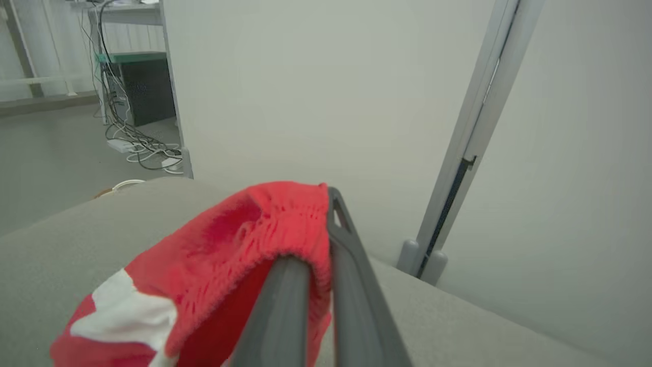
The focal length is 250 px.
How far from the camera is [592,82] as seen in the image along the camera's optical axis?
1.248 feet

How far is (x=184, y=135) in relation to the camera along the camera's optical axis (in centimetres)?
106.3

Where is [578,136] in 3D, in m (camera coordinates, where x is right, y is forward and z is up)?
(0.444, 0.414, 0.075)

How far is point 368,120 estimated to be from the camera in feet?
1.991

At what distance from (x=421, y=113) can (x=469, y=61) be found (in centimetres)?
12.6

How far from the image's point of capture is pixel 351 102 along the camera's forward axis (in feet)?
2.016

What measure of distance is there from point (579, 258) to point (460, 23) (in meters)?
0.516

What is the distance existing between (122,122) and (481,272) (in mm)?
2346

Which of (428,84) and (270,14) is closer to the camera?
(428,84)

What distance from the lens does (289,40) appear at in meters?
0.642

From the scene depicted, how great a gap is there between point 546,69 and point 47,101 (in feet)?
10.194

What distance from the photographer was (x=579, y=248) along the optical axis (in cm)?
46.8

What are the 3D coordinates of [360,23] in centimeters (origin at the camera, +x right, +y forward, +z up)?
(8.1, 53.7, 33.8)

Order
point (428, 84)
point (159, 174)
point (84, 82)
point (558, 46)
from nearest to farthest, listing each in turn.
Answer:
point (558, 46), point (428, 84), point (159, 174), point (84, 82)

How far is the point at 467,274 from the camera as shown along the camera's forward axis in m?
0.617

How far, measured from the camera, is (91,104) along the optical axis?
91.02 inches

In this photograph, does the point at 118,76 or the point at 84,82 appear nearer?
the point at 118,76
